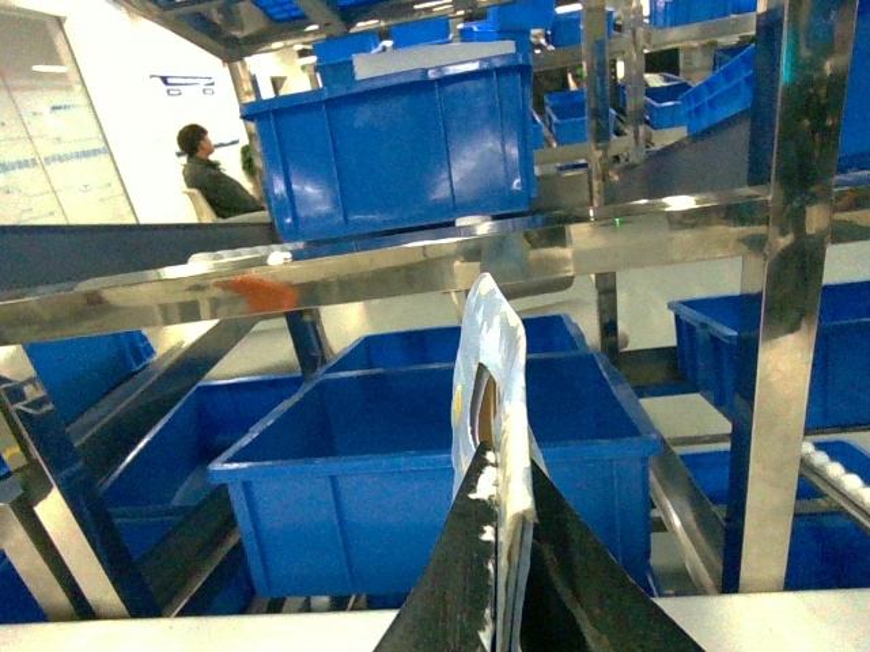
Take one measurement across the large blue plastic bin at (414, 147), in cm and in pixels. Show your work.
Actual size ≈ 32.2 cm
Edge pixels: (267, 170), (530, 130)
Apparent size = √((530 − 267)² + (170 − 130)²) = 266 px
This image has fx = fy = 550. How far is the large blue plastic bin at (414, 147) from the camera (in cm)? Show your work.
Depth = focal length × actual size ÷ apparent size = 550 × 32.2 ÷ 266 = 66.6 cm
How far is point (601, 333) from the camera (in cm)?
112.0
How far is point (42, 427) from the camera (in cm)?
50.1
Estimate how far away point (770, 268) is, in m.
0.36
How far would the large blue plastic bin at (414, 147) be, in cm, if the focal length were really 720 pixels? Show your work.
Depth = focal length × actual size ÷ apparent size = 720 × 32.2 ÷ 266 = 87.2 cm
